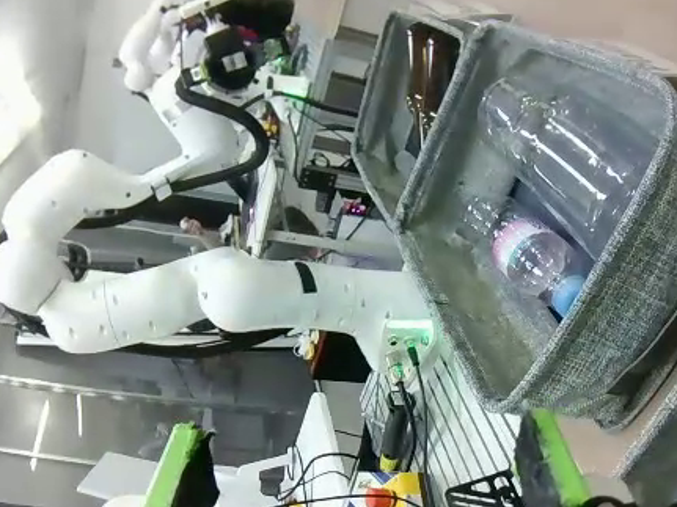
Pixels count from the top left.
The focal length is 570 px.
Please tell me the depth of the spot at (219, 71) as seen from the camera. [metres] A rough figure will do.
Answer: 0.80 metres.
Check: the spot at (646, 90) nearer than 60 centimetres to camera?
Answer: Yes.
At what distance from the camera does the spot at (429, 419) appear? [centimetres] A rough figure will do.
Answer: 92 centimetres.
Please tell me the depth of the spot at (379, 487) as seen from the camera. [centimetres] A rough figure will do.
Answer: 97 centimetres.
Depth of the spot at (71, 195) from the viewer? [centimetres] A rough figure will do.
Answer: 83 centimetres.
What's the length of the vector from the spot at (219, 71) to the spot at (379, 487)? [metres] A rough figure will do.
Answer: 0.75 metres.
